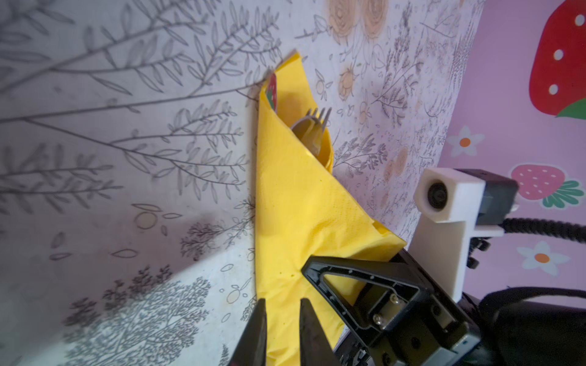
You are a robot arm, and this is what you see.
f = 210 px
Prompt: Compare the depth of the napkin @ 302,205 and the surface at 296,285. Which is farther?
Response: The surface at 296,285.

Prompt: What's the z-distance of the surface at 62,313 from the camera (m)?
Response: 0.072 metres.

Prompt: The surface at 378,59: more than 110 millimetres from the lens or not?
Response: Yes.

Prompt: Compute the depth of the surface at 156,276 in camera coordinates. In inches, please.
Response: 3.6 inches.

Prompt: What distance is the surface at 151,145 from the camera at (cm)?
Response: 7.7 centimetres.

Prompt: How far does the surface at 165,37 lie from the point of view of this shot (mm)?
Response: 71 millimetres.

